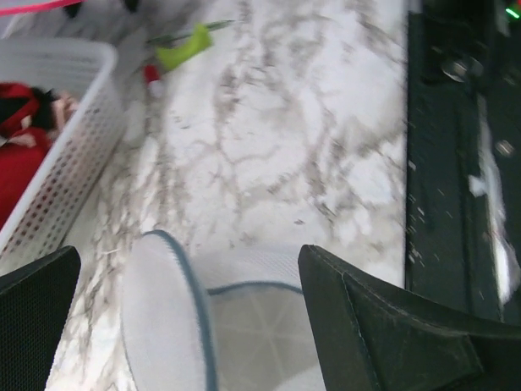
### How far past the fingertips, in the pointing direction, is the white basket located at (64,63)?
0.367 meters

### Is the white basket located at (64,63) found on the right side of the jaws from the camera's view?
No

